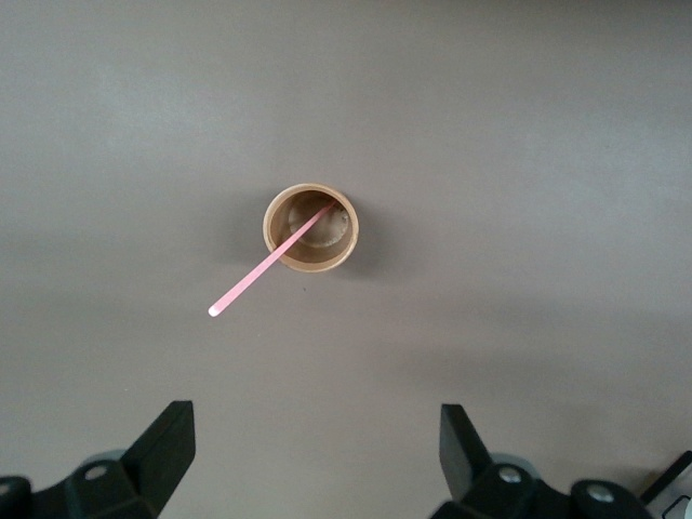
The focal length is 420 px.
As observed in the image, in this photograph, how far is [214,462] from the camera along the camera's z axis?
54.8cm

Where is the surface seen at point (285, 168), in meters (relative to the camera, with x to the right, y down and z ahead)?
(-0.072, -0.108, 0.483)

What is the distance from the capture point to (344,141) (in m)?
0.478

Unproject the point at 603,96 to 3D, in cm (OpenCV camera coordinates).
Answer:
(28.9, -18.6, 46.8)

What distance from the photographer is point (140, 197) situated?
0.490 m

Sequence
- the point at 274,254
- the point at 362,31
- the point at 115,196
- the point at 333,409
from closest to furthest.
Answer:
1. the point at 274,254
2. the point at 362,31
3. the point at 115,196
4. the point at 333,409

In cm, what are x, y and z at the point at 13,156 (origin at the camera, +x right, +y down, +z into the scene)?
(-39.0, -12.2, 48.2)

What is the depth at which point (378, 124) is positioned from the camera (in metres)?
0.475

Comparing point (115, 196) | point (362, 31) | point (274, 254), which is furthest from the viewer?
point (115, 196)

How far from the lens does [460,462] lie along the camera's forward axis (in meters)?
0.121

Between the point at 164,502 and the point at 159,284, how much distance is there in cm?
42.3

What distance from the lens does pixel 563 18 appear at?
455mm

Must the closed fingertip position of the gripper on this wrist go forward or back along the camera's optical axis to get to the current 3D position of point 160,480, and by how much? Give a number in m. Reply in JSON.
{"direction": "back", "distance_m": 0.041}

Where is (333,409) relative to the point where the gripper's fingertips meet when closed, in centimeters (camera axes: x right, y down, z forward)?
(-0.9, 13.0, 37.1)

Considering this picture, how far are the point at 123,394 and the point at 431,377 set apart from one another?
1.293ft

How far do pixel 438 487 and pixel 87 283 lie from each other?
1.705 ft

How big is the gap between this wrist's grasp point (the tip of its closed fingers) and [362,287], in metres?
0.345

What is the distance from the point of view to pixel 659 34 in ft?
1.501

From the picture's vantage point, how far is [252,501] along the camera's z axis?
0.558 meters

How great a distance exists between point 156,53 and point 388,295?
38.3 cm

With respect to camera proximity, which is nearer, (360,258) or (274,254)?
(274,254)

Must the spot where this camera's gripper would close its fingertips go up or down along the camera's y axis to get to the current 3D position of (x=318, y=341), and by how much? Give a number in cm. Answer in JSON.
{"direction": "down", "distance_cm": 3.9}

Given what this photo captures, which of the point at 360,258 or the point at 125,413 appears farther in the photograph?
the point at 125,413

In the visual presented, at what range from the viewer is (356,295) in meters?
0.509

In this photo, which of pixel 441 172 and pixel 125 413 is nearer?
pixel 441 172

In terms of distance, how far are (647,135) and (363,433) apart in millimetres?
493

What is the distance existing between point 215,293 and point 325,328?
141 millimetres
